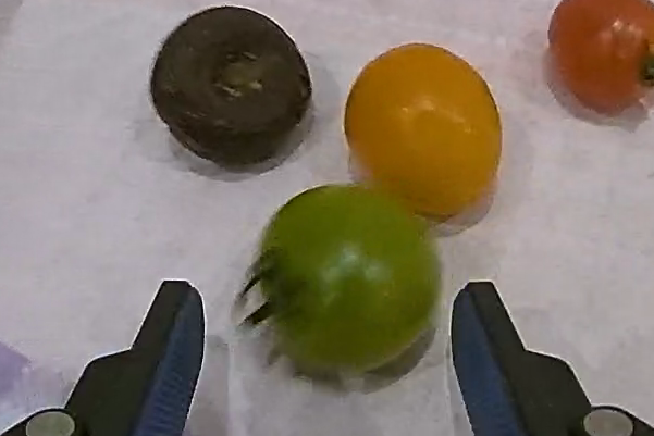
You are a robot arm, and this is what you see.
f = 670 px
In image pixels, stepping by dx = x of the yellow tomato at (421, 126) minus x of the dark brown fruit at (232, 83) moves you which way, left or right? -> right
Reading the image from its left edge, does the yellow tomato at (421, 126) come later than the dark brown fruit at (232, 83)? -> yes
